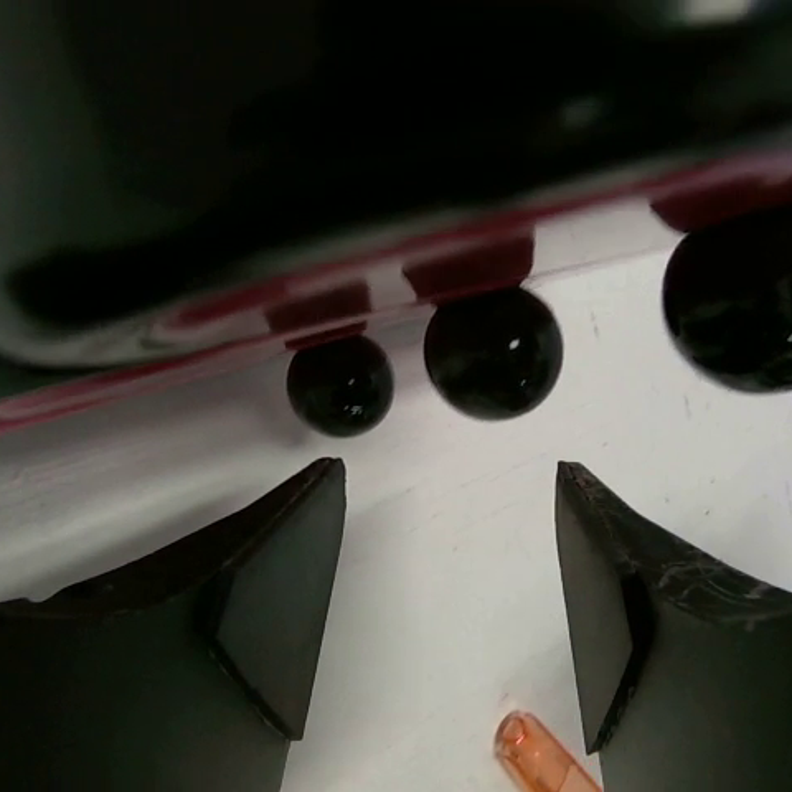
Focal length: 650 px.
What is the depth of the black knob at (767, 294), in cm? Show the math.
Real span ~ 2.6 cm
Edges: (747, 214), (790, 386)
Apparent span = sqrt((790 - 747)**2 + (386 - 214)**2) = 177 px
Distance = focal length * real span / apparent span = 650 * 2.6 / 177 = 9.5 cm
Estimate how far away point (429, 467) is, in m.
0.250
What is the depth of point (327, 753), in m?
0.207
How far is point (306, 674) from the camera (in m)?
0.115
